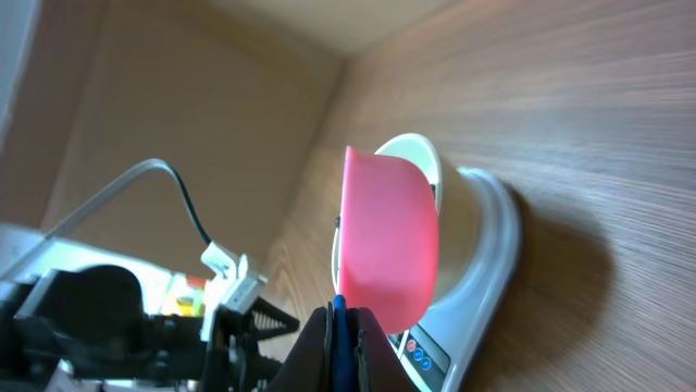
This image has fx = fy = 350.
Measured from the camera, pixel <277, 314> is 404 mm away.
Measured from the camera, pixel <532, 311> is 269 mm away.
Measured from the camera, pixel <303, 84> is 1009 mm away.
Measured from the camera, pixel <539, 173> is 305 mm away.
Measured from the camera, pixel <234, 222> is 1037 mm away.
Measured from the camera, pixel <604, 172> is 256 mm away.
